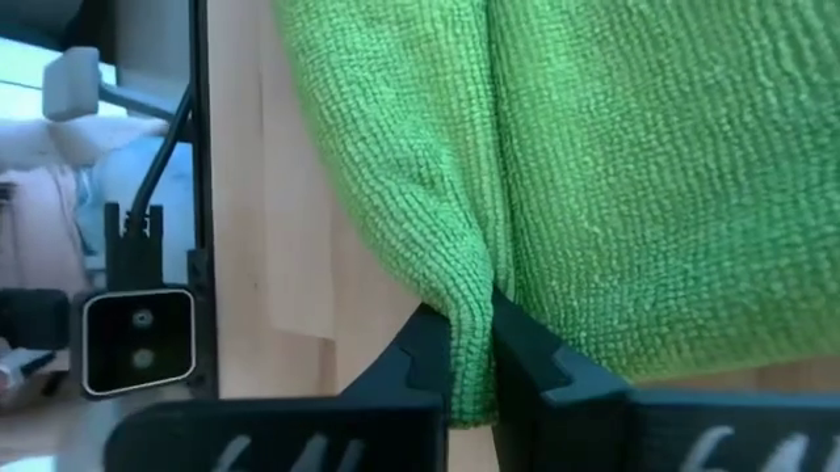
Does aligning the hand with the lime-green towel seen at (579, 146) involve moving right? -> yes
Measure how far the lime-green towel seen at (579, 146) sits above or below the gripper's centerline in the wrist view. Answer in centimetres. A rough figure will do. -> Measured in the wrist cam image, the lime-green towel seen at (579, 146)'s vertical distance from the end effector's aim line is 4 centimetres up.
